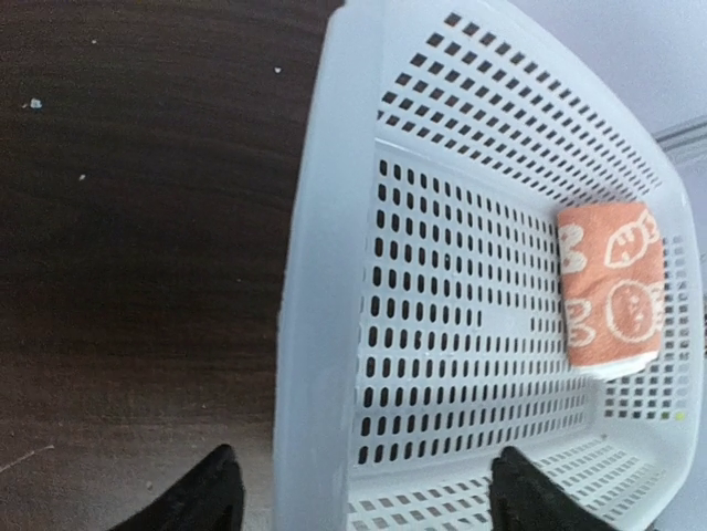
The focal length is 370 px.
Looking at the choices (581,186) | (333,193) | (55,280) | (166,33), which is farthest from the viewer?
(581,186)

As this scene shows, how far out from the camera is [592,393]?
0.945 feet

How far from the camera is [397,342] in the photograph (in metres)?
0.20

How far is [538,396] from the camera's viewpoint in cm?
24.7

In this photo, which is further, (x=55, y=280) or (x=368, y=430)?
(x=368, y=430)

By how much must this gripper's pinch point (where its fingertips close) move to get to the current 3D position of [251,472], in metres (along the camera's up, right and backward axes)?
(-0.041, -0.055, -0.063)

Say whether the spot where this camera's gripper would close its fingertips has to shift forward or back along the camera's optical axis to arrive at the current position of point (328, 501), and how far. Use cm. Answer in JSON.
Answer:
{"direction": "back", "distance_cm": 2.7}

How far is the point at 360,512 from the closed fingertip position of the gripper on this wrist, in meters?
0.08

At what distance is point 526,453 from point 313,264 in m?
0.24

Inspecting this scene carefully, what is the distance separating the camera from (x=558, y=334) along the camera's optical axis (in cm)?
26.6

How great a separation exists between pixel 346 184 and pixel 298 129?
0.437 ft

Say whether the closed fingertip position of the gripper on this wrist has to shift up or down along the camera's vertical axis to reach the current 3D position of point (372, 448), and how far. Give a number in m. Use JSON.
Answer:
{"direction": "down", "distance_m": 0.037}

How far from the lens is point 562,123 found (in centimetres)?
19.3

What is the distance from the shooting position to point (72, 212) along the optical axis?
0.436 ft

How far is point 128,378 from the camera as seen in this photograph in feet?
0.45

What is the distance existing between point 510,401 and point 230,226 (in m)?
0.21

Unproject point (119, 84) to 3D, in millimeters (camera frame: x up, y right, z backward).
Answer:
(99, -126, -147)

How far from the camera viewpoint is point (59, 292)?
127 millimetres

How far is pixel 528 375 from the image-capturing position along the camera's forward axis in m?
0.24

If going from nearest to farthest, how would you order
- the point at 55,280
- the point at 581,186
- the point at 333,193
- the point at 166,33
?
the point at 333,193
the point at 55,280
the point at 166,33
the point at 581,186

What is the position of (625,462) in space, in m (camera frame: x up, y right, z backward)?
(-0.151, 0.214, -0.224)

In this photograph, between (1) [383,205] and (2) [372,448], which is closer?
(2) [372,448]

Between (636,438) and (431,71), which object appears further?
(636,438)

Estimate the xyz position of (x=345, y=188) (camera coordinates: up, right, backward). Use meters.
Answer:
(0.019, -0.004, -0.078)

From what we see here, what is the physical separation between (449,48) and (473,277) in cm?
13.6

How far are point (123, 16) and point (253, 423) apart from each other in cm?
23.7

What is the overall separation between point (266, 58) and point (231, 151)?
0.07 meters
